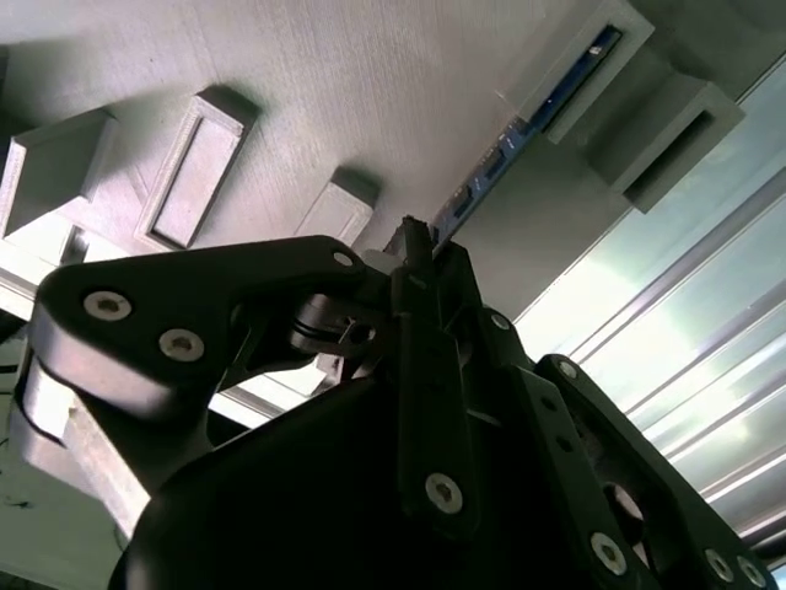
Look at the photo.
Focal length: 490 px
Operator: Give me the longest visible dimension of the grey holder block at x=216, y=123. Give it in m. Round it. Reply in plain English.
Robot: Roughly 0.06 meters at its longest.
Operator: Let me know the depth of the grey holder block at x=216, y=123. Give it in m. Round it. Reply in plain English.
Robot: 0.15 meters or so.
